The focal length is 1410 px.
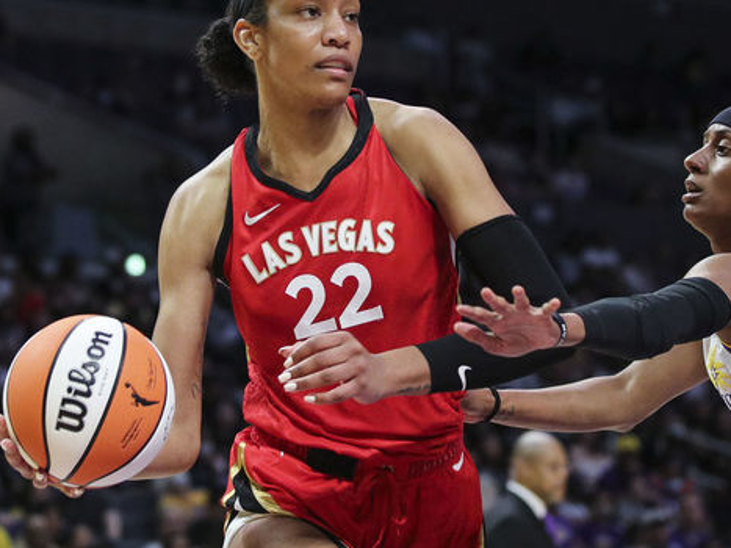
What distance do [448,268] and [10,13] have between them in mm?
17481

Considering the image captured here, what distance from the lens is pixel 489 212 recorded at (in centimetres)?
347

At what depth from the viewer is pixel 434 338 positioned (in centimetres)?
355

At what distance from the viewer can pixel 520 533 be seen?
602cm

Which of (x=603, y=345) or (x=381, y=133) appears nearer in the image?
(x=603, y=345)

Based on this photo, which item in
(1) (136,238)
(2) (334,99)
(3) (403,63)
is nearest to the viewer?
(2) (334,99)

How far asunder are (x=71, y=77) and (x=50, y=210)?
11.0 feet

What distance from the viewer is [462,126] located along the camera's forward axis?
21059 mm

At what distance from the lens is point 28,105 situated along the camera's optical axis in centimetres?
1820

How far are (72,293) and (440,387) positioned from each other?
10905 millimetres

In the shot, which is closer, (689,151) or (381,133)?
(381,133)

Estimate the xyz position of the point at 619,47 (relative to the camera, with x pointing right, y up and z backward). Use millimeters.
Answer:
(4638, 4136, -25780)

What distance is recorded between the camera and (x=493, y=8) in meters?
24.9

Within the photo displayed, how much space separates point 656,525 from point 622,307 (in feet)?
32.4

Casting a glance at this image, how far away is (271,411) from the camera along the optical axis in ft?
12.0

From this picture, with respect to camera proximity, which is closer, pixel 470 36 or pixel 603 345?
pixel 603 345

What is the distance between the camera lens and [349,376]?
9.64 ft

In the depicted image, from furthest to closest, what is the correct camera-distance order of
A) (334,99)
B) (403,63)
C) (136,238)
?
(403,63)
(136,238)
(334,99)

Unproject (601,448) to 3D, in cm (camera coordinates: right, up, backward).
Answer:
(248, -183, -1469)

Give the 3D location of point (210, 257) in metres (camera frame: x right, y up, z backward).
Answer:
(-0.41, 0.04, -3.71)

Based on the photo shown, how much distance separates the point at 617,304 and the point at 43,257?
14.0m

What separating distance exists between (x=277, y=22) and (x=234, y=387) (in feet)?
33.6

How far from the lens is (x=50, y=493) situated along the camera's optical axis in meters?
10.6
